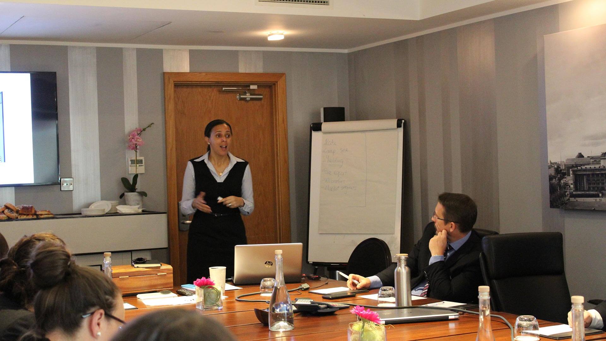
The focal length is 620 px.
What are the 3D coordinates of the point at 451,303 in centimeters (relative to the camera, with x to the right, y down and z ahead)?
(61, 55, 256)

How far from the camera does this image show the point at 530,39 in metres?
4.29

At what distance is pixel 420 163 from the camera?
5168 millimetres

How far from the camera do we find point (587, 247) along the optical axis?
3984 millimetres

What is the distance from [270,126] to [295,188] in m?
0.61

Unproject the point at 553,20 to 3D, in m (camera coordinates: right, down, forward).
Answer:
(1.67, -1.00, 4.15)

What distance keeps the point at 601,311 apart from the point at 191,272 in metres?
2.95

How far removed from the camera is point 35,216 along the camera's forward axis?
14.8 ft

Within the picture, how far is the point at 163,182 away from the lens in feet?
17.3

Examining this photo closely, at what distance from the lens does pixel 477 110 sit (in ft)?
15.4

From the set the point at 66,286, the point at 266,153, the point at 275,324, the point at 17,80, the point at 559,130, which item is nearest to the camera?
the point at 66,286

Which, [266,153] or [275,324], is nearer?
[275,324]

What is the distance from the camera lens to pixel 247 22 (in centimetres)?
457

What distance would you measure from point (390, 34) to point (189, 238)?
2347mm

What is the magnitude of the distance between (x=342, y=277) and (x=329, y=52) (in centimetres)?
265

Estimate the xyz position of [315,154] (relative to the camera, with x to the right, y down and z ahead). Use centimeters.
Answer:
(11, -14, 539)

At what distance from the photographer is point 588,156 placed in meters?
3.88

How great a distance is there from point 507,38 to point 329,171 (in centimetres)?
178

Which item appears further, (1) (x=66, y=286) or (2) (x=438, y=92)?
(2) (x=438, y=92)

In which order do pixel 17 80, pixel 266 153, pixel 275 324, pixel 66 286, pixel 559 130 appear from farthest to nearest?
pixel 266 153 > pixel 17 80 > pixel 559 130 > pixel 275 324 > pixel 66 286

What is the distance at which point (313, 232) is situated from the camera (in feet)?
17.7

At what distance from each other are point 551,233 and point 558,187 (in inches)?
49.4

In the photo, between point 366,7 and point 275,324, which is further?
point 366,7
